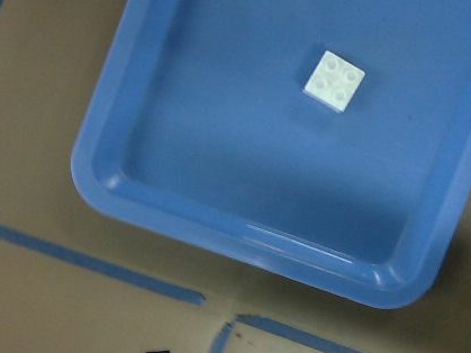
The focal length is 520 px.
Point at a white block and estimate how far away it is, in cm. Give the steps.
Location: (336, 78)
Edges: (322, 102), (346, 61)
Apparent size = √((346 − 322)² + (102 − 61)²) = 48 px
Physical size ≈ 3.4 cm
Distance = focal length × physical size / apparent size = 520 × 3.4 / 48 = 36.8 cm
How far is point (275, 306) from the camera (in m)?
0.410
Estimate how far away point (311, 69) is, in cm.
39.7
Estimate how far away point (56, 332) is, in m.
0.397
